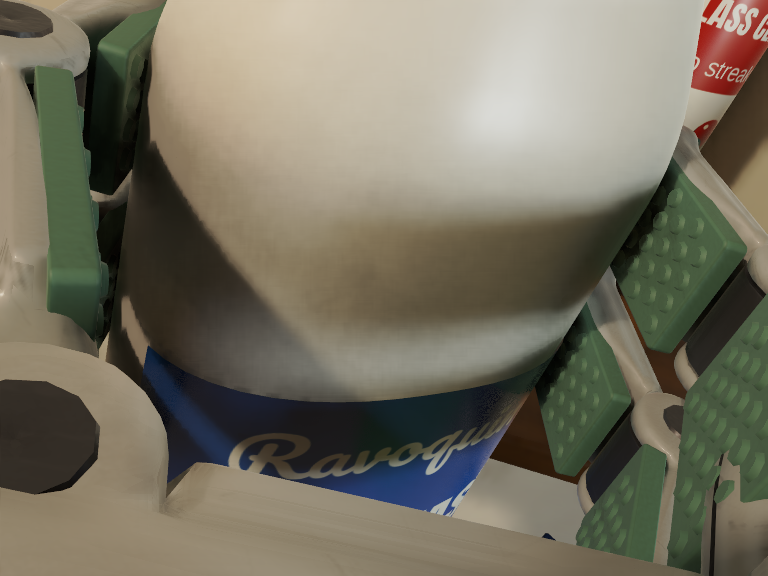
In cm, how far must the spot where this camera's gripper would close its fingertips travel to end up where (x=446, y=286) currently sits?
4.0

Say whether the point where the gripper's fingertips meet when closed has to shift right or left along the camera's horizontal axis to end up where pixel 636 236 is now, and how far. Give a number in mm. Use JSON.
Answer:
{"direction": "right", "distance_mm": 40}

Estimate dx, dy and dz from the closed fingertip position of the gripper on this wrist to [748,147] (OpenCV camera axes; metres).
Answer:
(0.166, -0.048, 0.201)

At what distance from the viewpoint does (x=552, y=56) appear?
7.9 cm

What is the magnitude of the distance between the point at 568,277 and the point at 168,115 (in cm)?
5.9

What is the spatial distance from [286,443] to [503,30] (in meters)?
0.062

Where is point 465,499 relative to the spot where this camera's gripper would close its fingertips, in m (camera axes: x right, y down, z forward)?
(0.054, 0.158, 0.354)

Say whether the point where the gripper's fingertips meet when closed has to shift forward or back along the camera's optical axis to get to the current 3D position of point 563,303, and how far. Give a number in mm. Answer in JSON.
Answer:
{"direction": "back", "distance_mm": 19}

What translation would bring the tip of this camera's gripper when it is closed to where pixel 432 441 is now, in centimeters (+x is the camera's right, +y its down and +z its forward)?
(0.7, 4.1, -1.1)

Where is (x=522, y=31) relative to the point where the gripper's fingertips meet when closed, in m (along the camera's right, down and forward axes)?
(0.014, -0.010, -0.052)

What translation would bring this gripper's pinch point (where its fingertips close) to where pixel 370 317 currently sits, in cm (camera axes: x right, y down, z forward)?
(-0.3, 2.0, -3.7)

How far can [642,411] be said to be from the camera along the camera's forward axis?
0.110 m

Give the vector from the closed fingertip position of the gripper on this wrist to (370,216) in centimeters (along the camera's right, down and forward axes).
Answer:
(-0.2, 0.8, -4.8)

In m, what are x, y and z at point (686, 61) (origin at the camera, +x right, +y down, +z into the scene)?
(0.040, -0.030, 0.094)

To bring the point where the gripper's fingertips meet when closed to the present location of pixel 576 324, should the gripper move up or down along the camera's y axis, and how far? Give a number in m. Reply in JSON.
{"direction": "down", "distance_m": 0.023}

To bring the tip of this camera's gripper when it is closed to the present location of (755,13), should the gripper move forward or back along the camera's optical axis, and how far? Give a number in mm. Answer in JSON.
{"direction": "forward", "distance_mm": 112}

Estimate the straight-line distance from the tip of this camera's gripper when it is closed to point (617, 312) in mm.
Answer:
47

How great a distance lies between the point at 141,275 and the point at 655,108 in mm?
70

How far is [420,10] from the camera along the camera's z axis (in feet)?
0.234

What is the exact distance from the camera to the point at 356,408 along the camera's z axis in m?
0.102
